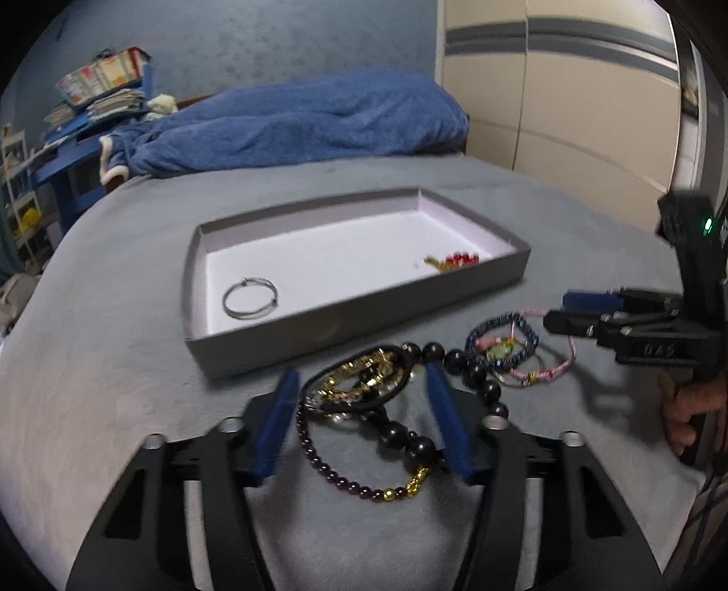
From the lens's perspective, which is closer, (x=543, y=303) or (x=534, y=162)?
(x=543, y=303)

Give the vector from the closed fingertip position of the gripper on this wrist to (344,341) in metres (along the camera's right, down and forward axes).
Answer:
(-0.012, -0.008, 0.048)

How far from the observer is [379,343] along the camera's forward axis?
0.598 feet

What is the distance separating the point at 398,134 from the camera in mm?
870

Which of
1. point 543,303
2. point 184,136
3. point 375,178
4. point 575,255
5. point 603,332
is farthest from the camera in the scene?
point 184,136

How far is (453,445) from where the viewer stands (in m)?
0.073

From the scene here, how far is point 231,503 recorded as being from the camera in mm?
45

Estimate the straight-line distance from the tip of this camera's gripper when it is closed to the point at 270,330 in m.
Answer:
0.055

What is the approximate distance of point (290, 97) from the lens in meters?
0.879

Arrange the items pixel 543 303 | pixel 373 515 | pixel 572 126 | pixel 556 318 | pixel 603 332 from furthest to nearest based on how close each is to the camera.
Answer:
pixel 572 126 > pixel 543 303 > pixel 556 318 > pixel 603 332 > pixel 373 515

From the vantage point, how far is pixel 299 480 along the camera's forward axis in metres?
0.108

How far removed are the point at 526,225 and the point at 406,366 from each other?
37.7 cm

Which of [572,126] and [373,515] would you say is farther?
[572,126]

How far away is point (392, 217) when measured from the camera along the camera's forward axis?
35.3 cm

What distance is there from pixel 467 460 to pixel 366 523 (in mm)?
66

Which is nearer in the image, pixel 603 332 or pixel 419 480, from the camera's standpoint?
pixel 419 480

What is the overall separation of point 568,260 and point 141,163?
112.4 cm

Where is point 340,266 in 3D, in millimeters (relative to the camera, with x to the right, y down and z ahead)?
(-22, -31, 257)

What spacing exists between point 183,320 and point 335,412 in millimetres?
100

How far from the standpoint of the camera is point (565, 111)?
2.830 ft

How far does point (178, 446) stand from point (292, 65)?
1904 millimetres

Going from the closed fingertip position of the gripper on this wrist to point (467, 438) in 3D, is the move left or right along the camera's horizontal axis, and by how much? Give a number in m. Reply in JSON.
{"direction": "right", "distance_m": 0.030}

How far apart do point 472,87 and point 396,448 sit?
2.035 m

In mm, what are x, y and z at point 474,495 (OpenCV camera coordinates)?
(52, 92, 100)

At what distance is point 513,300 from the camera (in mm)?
225

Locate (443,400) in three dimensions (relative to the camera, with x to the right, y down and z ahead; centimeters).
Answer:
(2.8, 3.5, 9.2)

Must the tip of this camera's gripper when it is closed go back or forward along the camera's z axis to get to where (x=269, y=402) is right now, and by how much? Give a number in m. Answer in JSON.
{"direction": "back", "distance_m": 0.042}
